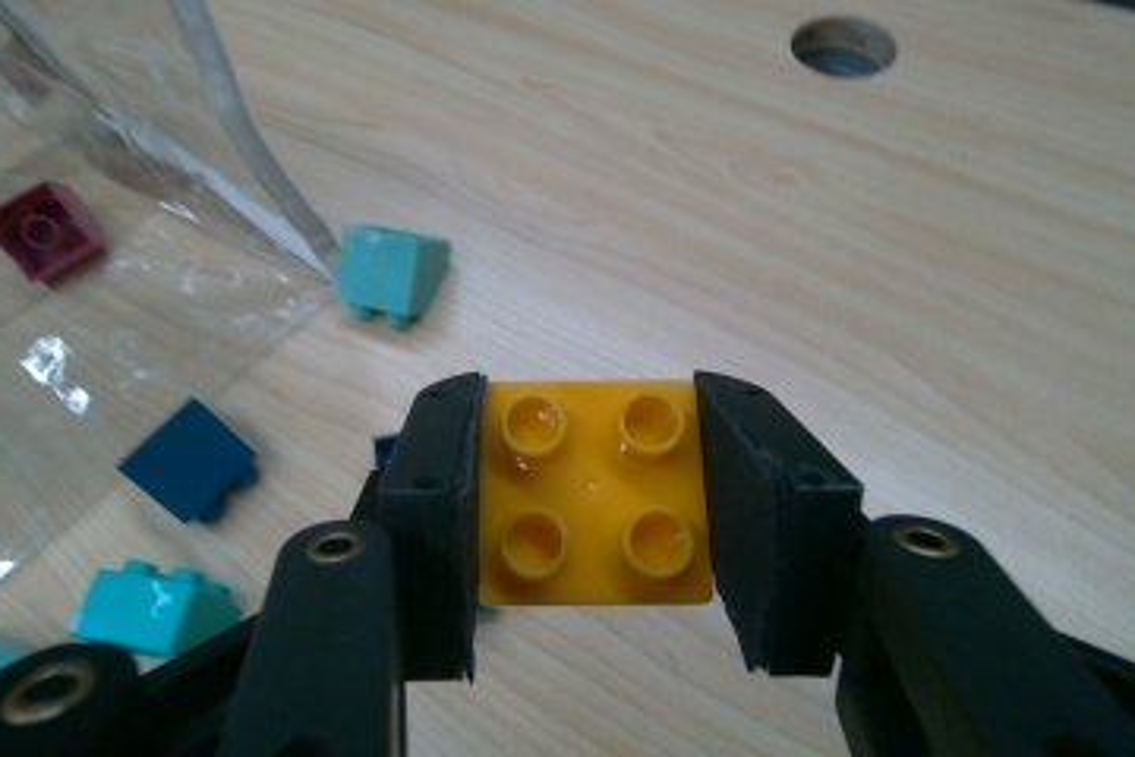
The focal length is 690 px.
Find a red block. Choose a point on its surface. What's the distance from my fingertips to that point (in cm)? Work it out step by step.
Where the fingertips would meet: pixel (582, 418), depth ≈ 11.2 cm
Red block: pixel (45, 228), depth ≈ 28.8 cm
Forward = object depth - fingertip depth = 28.8 - 11.2 = 17.6 cm
Right of the fingertips ≈ -21.3 cm
Down from the fingertips ≈ -7.0 cm
Straight-line distance = √(forward² + right² + down²) = √(17.6² + (-21.3)² + (-7.0)²) = 28.5 cm
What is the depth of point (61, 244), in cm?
29.1
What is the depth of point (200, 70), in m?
0.193
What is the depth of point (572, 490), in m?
0.099
